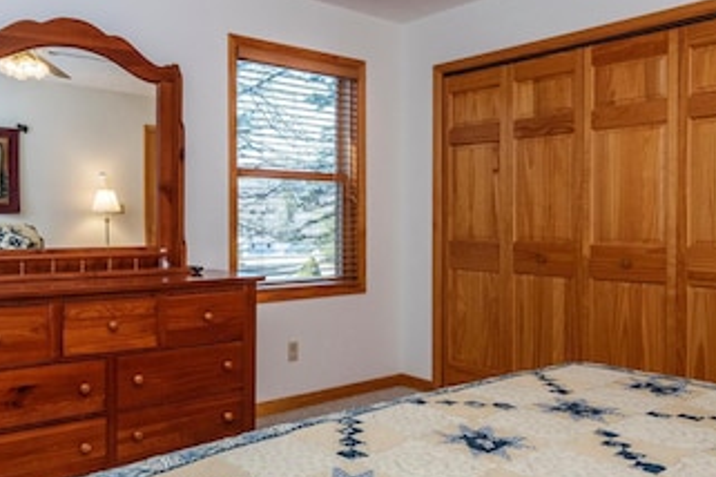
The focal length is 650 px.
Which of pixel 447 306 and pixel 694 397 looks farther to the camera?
pixel 447 306

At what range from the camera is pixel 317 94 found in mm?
4127

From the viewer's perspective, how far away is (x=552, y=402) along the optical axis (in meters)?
1.92

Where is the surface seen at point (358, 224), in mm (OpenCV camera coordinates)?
(-19, -92, 4279)

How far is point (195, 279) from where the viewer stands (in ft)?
9.29

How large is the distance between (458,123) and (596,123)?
0.90 metres

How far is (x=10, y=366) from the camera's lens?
2.24 m

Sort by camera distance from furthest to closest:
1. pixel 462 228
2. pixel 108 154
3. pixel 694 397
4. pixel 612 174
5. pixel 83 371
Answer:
1. pixel 462 228
2. pixel 612 174
3. pixel 108 154
4. pixel 83 371
5. pixel 694 397

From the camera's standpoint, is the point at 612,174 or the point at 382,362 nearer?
the point at 612,174

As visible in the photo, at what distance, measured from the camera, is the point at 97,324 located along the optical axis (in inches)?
97.5

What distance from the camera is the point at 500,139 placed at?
4.04 metres

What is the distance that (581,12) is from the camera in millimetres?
3695

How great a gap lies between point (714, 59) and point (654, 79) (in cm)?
27

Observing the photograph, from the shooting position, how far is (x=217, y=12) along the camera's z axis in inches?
139

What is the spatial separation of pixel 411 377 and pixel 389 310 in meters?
0.48

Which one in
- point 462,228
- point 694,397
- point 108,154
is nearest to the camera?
point 694,397

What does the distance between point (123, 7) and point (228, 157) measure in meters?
0.93

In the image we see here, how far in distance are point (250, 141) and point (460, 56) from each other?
1.47 m

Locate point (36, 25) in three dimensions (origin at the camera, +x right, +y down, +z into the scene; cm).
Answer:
(-140, -93, 272)

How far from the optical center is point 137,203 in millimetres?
3041

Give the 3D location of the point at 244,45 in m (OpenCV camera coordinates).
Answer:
(-0.65, -1.08, 3.63)

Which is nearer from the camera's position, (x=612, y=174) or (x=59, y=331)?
(x=59, y=331)

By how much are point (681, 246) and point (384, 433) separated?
233 centimetres
